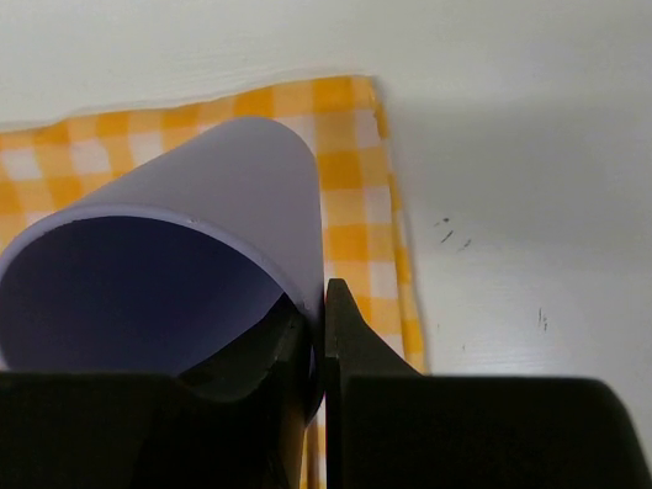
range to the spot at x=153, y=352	0.16 m
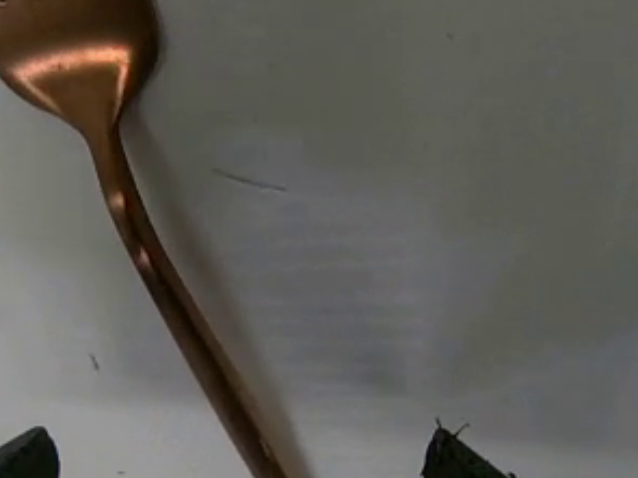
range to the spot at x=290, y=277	0.14 m
